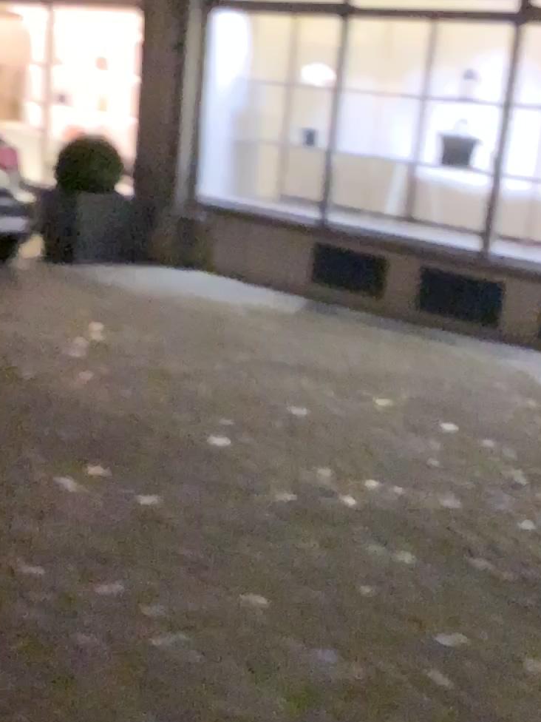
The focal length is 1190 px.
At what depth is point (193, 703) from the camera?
2.82 m

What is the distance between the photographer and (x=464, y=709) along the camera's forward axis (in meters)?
2.87

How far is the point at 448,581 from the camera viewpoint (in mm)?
3706

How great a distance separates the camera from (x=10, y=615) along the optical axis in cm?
327

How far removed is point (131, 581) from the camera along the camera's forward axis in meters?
3.56

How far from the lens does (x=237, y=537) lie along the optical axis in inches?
157

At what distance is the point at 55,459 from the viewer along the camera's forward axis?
15.4 feet
